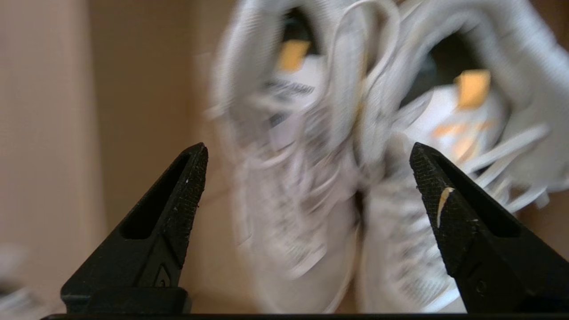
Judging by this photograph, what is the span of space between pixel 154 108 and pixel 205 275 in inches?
7.82

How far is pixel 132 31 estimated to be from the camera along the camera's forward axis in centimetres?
23.6

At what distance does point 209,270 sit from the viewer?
33.1 cm

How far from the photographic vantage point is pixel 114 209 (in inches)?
9.18

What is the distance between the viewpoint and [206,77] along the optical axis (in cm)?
28.4

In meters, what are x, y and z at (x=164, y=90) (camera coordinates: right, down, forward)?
(-0.115, -0.067, 0.270)

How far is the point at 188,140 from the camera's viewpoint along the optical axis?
302mm

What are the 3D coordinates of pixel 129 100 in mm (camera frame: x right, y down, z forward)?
(-132, -51, 240)

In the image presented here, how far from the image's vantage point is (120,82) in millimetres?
231

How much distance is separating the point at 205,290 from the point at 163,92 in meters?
0.23

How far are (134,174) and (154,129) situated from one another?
0.05 metres

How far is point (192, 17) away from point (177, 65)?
50 mm

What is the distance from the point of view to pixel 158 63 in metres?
0.26

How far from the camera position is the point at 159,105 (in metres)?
0.27

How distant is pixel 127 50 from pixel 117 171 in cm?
10.0

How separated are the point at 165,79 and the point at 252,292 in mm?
245

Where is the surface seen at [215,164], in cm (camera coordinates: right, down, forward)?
(-7.5, 0.4, 30.4)

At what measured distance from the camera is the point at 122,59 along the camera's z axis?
230mm
